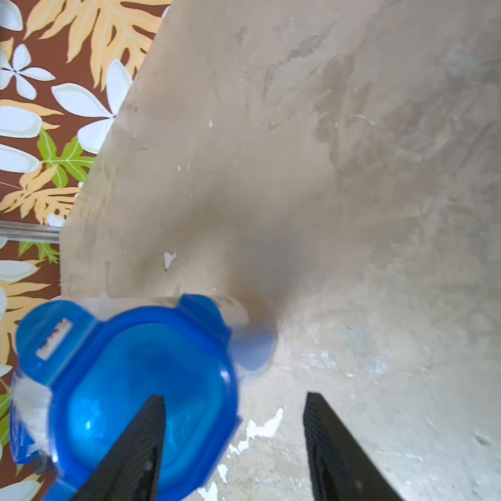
What is the forward (approach-axis) distance from the jaw tips to the lid located at (x=136, y=382)? Reply in plain English.
Something like 1.2 in.

